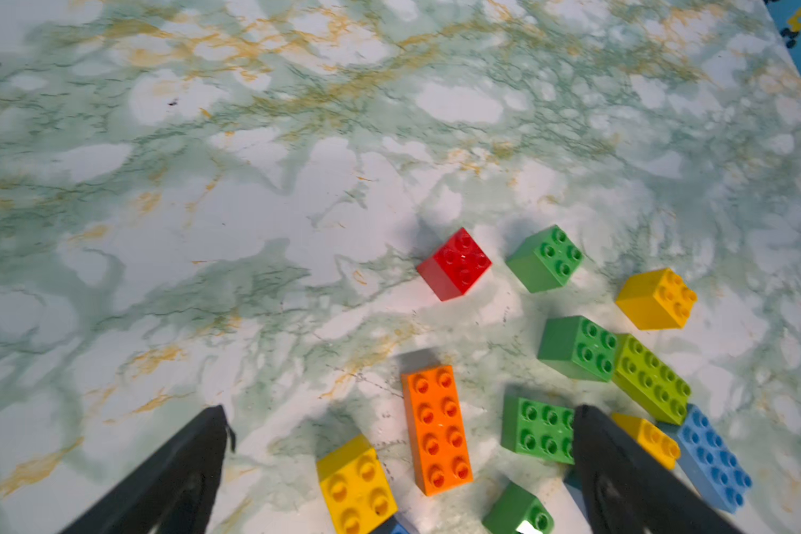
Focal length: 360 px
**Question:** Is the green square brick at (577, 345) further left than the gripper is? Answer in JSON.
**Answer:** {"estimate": false}

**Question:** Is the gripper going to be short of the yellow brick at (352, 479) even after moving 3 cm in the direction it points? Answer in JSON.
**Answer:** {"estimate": true}

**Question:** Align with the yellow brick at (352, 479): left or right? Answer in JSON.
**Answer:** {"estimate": "left"}

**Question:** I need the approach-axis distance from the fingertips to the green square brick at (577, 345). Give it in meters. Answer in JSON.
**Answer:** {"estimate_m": 0.12}

